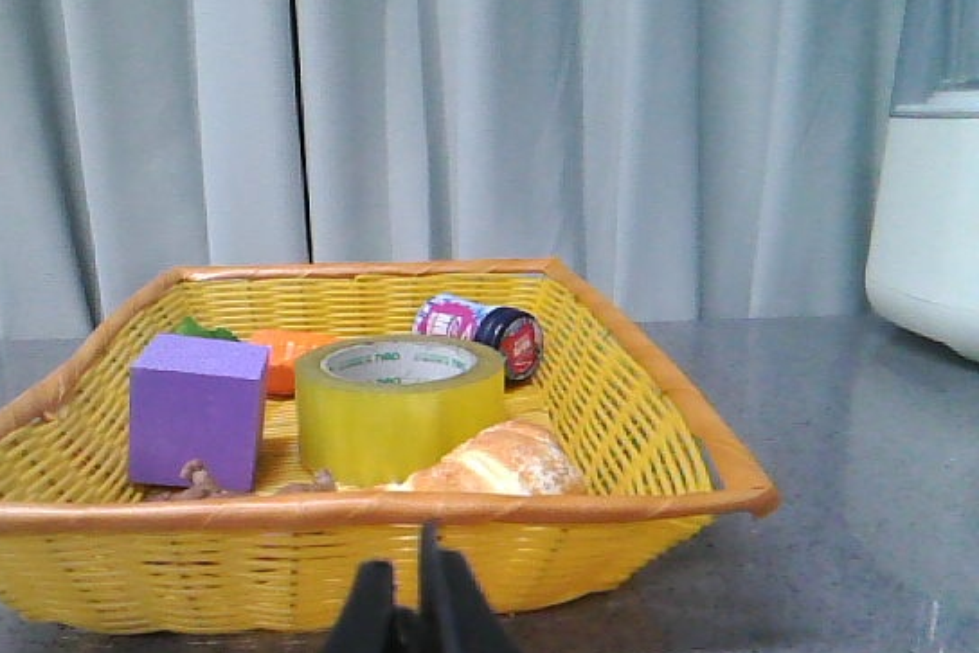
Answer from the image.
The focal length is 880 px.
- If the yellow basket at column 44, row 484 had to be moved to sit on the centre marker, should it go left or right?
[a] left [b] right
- b
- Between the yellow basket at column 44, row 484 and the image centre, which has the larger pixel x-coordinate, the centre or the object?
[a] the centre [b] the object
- a
